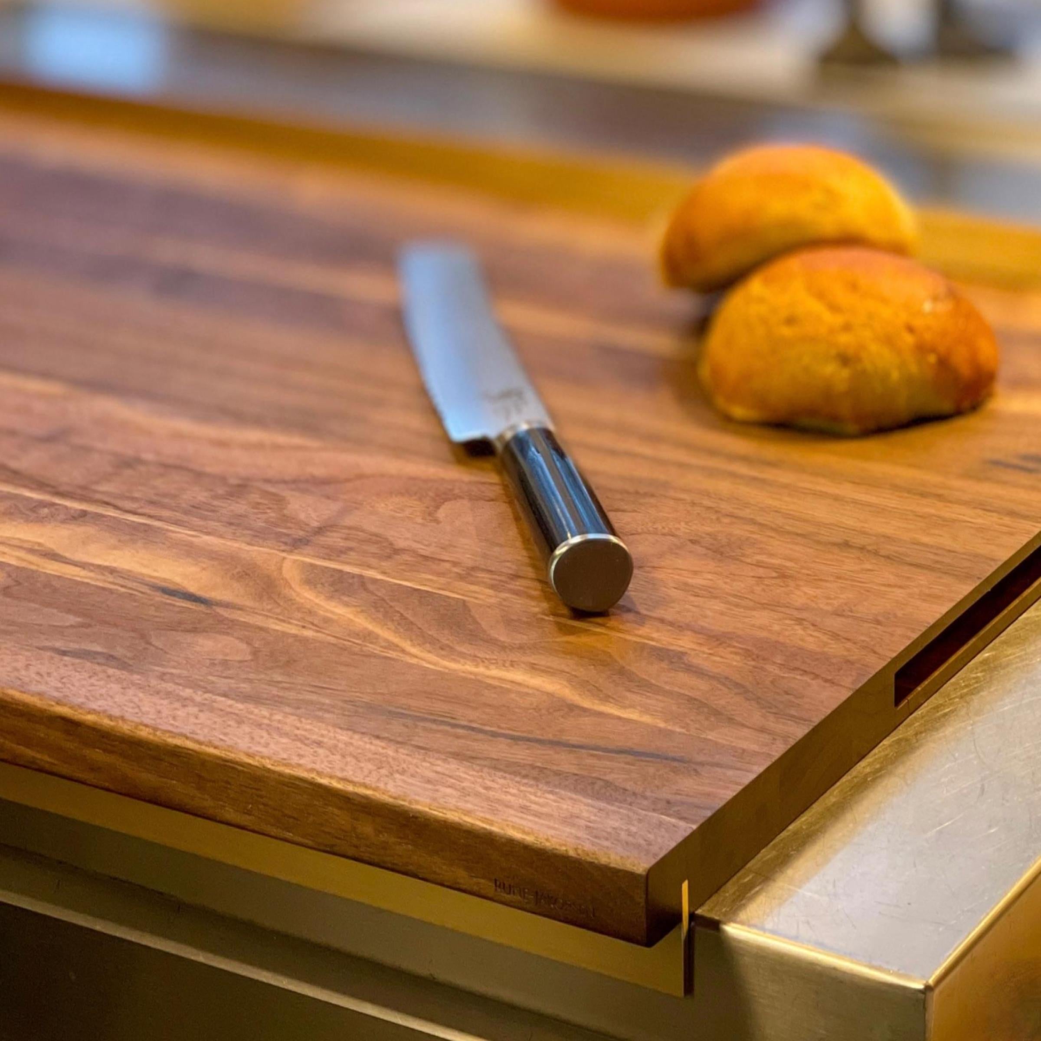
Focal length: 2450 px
What would you say the width of the handle end cap at (591, 571) is in meters? roughly 0.026m
how long is the golden brown bread roll at (846, 345)
Use meters. roughly 0.107m
Roughly how far is the stainless steel blade at (464, 346) from the golden brown bread roll at (846, 345) in the actual scene in meters? roughly 0.170m
How wide should I open the fingers to get around the knife handle at (565, 521) in meters? roughly 0.023m
Of the handle end cap at (591, 571) and the kitchen knife at (506, 423), which sits deeper in the scene? the kitchen knife
